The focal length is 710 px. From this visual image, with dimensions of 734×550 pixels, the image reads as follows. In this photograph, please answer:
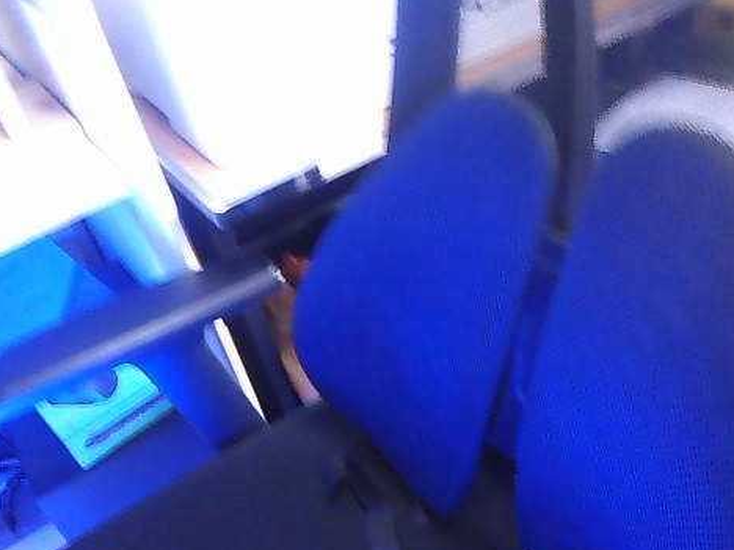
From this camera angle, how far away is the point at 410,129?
470 mm

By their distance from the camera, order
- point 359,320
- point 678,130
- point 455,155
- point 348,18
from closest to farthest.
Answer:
1. point 678,130
2. point 455,155
3. point 359,320
4. point 348,18

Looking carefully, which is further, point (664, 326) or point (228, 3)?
point (228, 3)

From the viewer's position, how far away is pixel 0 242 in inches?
23.49

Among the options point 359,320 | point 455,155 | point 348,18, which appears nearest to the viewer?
point 455,155

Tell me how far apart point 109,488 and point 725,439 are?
2.079 feet

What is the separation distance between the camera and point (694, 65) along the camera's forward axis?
100.4cm

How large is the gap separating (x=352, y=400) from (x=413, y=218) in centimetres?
20.2

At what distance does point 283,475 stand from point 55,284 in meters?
0.470

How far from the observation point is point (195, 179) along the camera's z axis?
678mm

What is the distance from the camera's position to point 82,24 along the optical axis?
55.4cm

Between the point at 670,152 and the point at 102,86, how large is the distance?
44.4cm

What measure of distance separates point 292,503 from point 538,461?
0.252 m

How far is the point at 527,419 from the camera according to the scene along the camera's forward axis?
454 millimetres

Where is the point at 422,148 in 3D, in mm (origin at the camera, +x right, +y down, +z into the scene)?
(36, -81, 459)

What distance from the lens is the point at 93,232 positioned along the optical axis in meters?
0.992

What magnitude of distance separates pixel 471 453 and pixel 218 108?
37.8cm

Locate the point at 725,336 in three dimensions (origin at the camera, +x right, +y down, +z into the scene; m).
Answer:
(0.152, 0.026, 0.301)

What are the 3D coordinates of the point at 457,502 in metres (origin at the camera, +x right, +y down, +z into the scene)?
(0.072, 0.182, 0.566)

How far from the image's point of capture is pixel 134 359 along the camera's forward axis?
59.2 cm

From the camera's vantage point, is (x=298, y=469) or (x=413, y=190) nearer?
(x=413, y=190)

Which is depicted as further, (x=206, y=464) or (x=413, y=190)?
(x=206, y=464)

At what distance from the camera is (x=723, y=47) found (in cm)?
101.8
